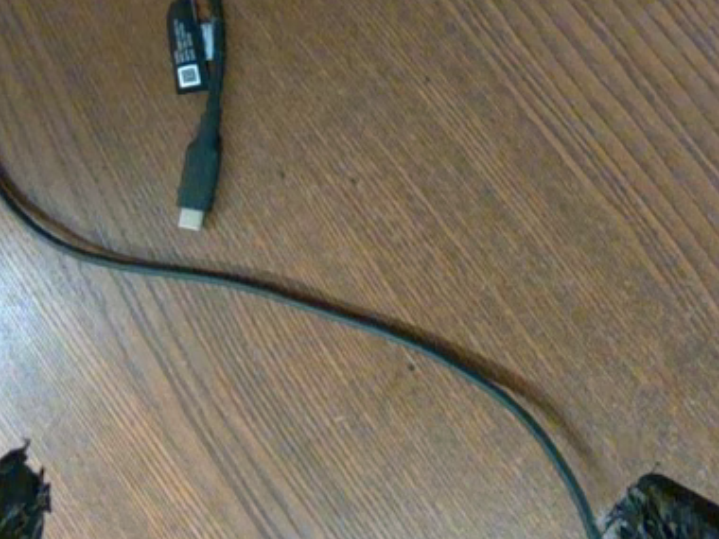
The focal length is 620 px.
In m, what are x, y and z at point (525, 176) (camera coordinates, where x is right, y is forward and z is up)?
(0.055, 0.207, 0.031)

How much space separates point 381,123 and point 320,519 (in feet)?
0.464

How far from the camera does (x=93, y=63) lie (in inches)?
9.06

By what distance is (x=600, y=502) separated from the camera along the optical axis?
0.203 meters

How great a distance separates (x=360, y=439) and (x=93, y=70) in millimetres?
169

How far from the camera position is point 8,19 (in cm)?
23.5

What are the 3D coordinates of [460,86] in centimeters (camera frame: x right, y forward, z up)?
(3.4, 21.0, 6.2)

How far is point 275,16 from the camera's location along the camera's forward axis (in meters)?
0.219

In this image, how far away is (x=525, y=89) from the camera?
0.207 metres

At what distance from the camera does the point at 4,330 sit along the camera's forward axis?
0.236 m

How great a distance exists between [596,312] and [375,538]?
0.109 meters

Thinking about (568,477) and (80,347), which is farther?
(80,347)

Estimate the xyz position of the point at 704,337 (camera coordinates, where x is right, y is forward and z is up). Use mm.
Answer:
(111, 198, -22)

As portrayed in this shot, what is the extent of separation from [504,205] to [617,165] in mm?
38

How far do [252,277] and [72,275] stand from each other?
0.235 ft

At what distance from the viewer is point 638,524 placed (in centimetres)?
9.6

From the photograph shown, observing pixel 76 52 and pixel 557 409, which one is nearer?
pixel 557 409

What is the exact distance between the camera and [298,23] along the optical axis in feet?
0.716

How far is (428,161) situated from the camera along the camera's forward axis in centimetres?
21.2
